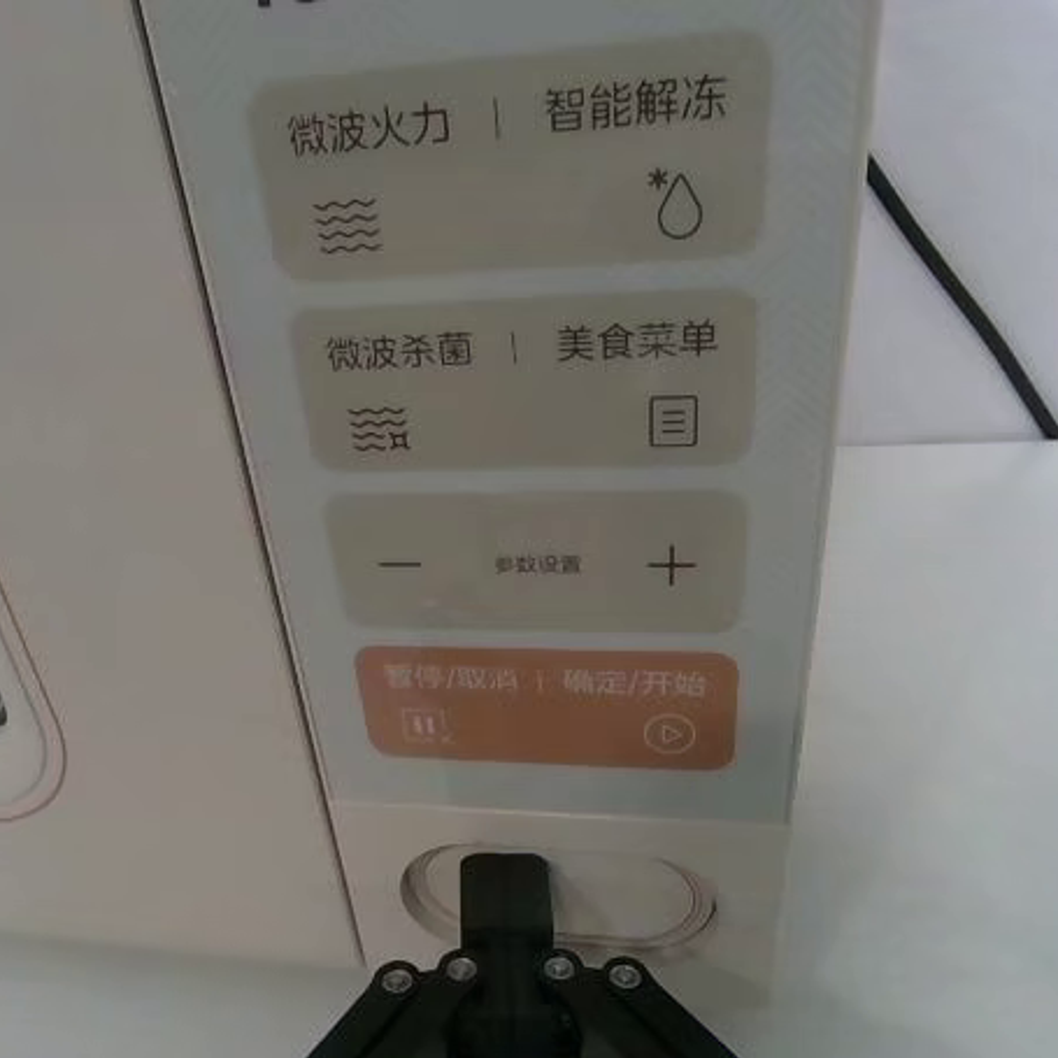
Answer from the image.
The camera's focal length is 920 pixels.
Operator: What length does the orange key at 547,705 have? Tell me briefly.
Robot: Approximately 2.3 inches.
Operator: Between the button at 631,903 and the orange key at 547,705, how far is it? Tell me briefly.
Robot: Close to 1.9 inches.
